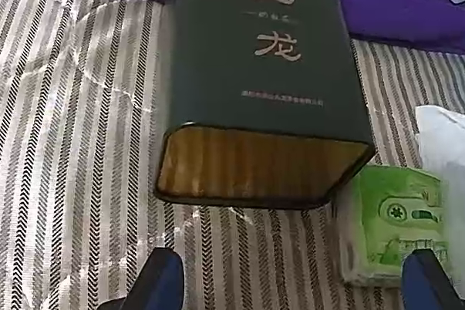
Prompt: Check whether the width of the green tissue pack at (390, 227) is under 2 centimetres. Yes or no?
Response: no

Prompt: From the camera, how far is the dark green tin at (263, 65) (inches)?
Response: 6.9 inches

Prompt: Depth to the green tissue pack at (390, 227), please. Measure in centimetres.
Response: 20.4 centimetres

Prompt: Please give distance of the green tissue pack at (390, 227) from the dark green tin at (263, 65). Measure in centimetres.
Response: 9.1 centimetres

